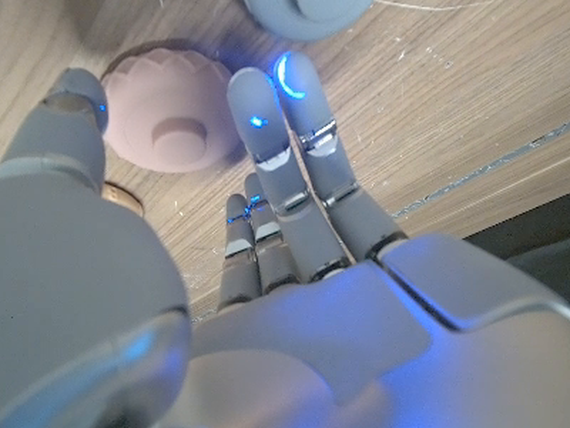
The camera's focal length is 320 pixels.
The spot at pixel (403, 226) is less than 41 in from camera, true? Yes.
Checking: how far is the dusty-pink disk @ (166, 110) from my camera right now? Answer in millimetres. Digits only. 147
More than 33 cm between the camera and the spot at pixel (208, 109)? No.
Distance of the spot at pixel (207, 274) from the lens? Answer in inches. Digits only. 16.0
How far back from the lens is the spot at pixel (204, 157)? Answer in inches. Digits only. 7.0
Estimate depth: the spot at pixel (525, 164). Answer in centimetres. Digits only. 36.1
